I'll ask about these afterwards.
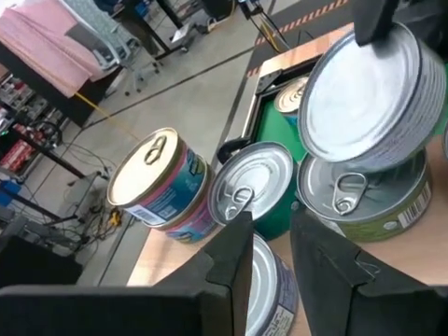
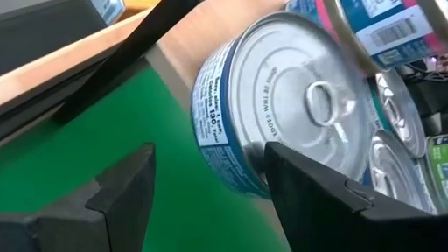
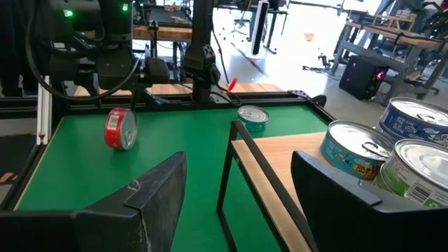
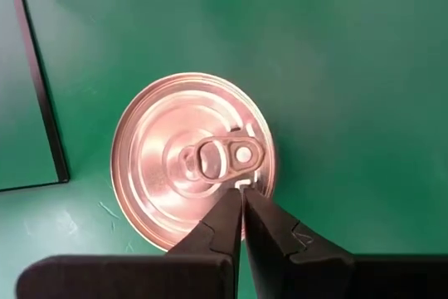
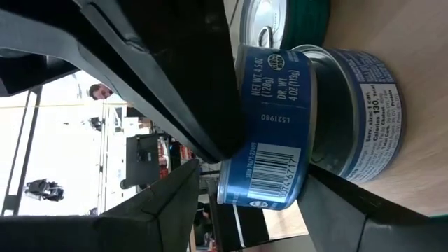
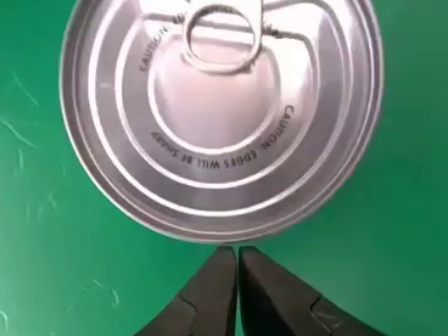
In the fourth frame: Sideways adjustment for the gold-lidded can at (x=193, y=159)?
Maybe 21 millimetres to the left.
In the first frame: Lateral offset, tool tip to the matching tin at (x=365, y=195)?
Just about 64 millimetres to the right.
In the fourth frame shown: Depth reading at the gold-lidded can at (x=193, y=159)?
I'd say 121 millimetres.
